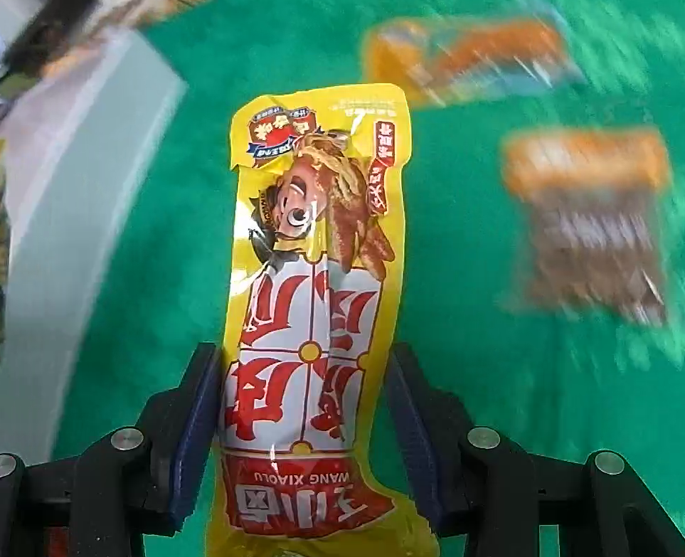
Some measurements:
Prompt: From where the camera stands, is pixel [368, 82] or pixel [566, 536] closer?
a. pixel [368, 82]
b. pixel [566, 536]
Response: b.

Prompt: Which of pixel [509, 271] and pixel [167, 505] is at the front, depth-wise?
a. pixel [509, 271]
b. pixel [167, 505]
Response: b.

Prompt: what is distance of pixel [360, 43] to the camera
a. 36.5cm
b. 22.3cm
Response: a.

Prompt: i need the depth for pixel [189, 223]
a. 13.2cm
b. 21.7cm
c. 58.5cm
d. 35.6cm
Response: d.

